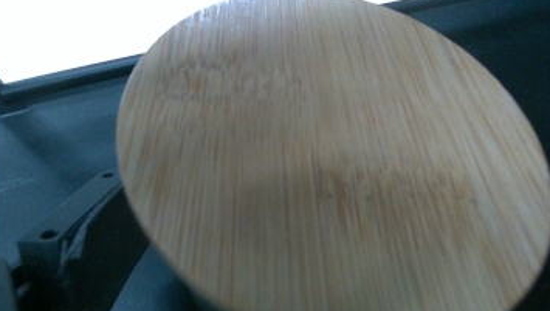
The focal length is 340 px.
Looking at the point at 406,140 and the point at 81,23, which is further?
the point at 81,23

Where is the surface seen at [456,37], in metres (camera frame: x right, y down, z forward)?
(0.117, -0.076, 0.220)

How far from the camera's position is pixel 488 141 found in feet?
0.185

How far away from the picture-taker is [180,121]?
0.060 m

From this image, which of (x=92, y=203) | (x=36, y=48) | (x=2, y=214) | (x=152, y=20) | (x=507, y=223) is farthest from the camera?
(x=152, y=20)

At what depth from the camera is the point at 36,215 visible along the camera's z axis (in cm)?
12.5

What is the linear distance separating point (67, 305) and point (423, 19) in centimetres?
24.9

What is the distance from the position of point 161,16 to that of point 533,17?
25.9cm

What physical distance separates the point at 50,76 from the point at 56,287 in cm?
13.3

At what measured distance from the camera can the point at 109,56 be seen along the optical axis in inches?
7.73

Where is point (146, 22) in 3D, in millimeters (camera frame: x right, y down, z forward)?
(-85, -88, 218)

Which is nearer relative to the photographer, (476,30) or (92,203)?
(92,203)

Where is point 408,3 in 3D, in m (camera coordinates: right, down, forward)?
(0.090, -0.103, 0.231)

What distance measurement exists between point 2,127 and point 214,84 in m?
0.139

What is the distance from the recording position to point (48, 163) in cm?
13.8

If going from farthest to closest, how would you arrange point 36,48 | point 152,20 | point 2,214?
1. point 152,20
2. point 36,48
3. point 2,214

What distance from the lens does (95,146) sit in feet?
0.475

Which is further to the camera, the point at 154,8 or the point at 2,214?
the point at 154,8

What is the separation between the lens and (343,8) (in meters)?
0.071

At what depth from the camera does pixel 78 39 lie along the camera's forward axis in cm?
20.2

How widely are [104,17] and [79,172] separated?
0.130 metres

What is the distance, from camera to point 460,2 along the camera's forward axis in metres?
0.245
